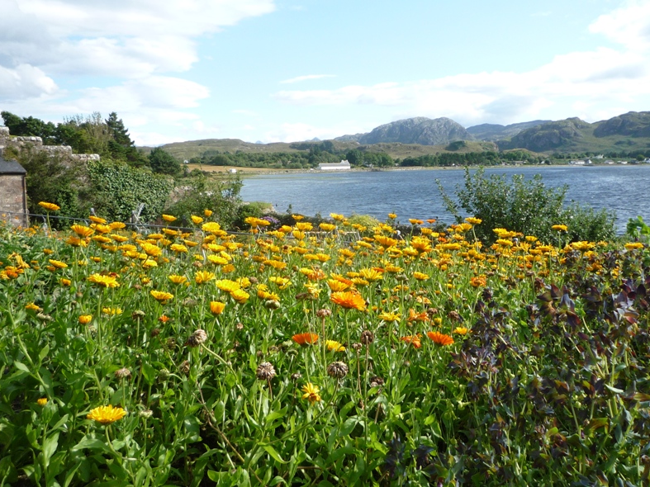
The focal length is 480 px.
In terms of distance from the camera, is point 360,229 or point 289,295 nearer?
point 289,295

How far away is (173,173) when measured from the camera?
149ft

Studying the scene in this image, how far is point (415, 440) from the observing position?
5.66 feet

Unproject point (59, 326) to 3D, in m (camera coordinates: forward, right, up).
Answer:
(2.15, -1.19, -0.37)

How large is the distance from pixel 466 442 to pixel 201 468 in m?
1.11

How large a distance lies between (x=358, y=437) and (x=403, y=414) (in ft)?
0.71

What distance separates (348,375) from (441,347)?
485 mm

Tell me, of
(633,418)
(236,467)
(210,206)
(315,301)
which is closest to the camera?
(633,418)

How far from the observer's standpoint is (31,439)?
1.62 meters

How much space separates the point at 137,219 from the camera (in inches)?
676

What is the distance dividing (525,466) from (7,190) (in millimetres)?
20172

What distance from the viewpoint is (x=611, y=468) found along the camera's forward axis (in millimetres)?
1196

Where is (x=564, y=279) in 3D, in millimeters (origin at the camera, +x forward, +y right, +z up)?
(3408, 1695, -254)

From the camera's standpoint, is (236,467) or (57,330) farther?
(57,330)

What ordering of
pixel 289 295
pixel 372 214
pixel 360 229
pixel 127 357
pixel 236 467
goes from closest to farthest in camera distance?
pixel 236 467 → pixel 127 357 → pixel 289 295 → pixel 360 229 → pixel 372 214

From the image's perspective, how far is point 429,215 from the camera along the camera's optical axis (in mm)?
28959

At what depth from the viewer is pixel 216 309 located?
70.1 inches

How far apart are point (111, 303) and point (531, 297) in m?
2.65

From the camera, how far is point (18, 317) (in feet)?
7.44

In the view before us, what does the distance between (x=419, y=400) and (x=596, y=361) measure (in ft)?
3.41

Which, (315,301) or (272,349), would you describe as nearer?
(272,349)

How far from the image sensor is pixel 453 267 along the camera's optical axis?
3864 mm

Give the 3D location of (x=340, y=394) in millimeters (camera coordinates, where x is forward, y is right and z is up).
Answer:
(1938, 63, -607)
